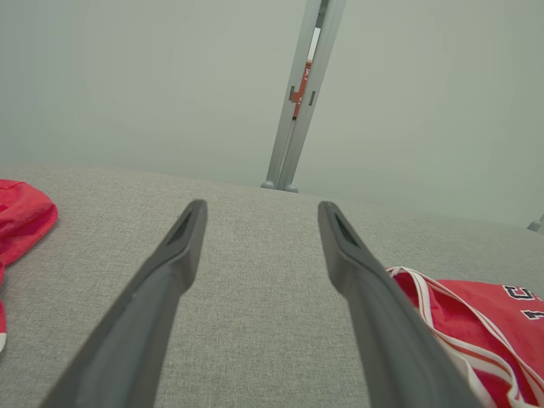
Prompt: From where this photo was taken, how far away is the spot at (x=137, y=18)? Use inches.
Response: About 21.3 in

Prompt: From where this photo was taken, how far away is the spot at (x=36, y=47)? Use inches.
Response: About 21.0 in

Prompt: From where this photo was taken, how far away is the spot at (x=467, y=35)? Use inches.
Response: About 25.7 in

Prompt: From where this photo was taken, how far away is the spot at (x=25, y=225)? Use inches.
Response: About 9.1 in

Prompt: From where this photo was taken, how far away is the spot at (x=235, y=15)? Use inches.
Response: About 22.4 in

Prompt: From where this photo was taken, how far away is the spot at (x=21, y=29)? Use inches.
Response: About 20.2 in

